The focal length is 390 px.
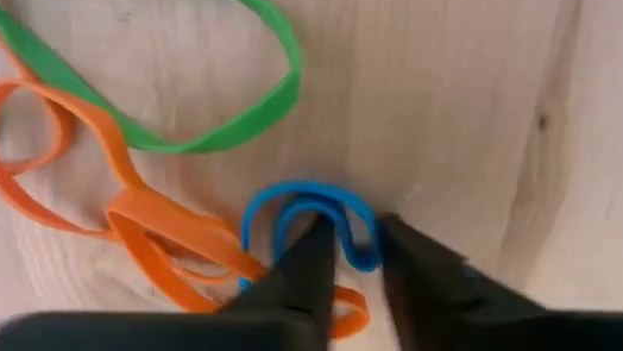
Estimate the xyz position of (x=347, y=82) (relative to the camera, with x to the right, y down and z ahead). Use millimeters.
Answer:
(9, -22, 90)

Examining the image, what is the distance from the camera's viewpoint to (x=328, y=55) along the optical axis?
0.09 metres

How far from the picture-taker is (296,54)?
0.285ft

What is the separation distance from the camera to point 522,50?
0.283ft

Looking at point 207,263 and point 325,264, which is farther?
point 207,263

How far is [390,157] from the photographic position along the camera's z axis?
0.10 metres

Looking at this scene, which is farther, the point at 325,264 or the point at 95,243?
the point at 95,243

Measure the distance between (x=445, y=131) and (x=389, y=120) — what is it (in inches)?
0.56

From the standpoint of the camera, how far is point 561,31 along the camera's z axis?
0.276 ft

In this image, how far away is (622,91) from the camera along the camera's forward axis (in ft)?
0.29

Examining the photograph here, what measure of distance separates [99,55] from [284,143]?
48mm

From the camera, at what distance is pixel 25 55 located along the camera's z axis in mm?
88

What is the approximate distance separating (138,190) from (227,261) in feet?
0.09

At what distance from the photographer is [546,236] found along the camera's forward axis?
0.10 m

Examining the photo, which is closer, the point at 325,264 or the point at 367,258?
the point at 325,264

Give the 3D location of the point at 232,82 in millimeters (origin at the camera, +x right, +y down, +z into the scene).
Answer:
(-19, -22, 91)

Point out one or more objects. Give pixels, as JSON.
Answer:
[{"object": "tangled orange rubber band", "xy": [169, 230]}]

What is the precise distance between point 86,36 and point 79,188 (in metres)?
0.04
